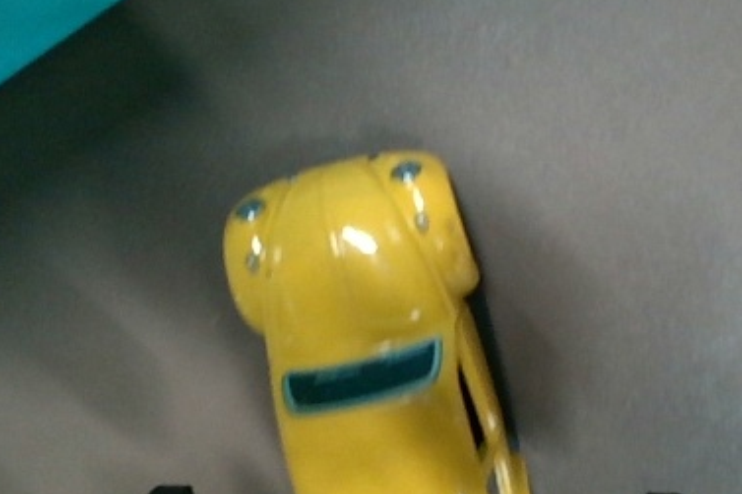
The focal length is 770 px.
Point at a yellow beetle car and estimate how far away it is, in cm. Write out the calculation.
Location: (351, 266)
Edge pixels: (283, 436), (489, 371)
Span in the image = sqrt((489 - 283)^2 + (436 - 371)^2) = 216 px
True span: about 4.3 cm
Depth = focal length * true span / span in the image = 770 * 4.3 / 216 = 15.3 cm
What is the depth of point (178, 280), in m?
0.168
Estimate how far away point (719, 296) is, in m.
0.168
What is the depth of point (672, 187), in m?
0.163
